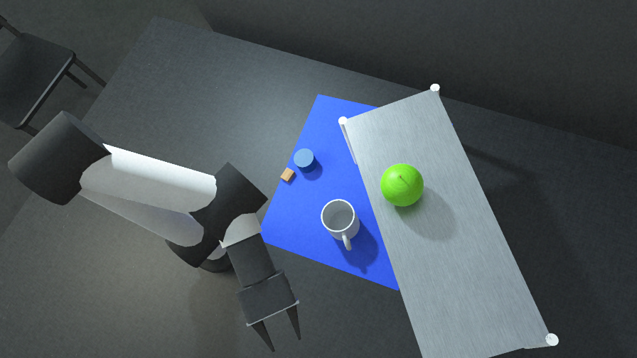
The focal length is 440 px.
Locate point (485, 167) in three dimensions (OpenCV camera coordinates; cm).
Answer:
(39.1, -2.6, 102.8)

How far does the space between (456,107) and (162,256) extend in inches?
33.11

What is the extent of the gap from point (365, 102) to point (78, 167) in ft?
2.413

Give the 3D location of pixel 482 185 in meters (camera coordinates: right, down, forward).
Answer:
(0.378, 0.016, 1.014)

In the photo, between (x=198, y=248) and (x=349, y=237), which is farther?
(x=349, y=237)

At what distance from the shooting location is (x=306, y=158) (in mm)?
1104

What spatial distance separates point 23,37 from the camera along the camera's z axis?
2.167 m

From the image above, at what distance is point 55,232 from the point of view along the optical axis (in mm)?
1247

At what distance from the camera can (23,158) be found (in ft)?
2.042

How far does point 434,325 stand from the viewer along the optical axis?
2.401ft

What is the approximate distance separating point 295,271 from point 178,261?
0.313 m

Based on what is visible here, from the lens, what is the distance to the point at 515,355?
2.863 feet

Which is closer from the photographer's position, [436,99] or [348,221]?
[436,99]

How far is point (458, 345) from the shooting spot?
71.3 cm

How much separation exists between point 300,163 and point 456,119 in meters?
0.403

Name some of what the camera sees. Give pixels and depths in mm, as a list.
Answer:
- block (288, 175): 1126 mm
- mug (340, 219): 1059 mm
- cylinder (305, 160): 1101 mm

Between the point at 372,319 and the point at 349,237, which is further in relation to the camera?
the point at 349,237

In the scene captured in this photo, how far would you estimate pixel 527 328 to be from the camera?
2.293ft
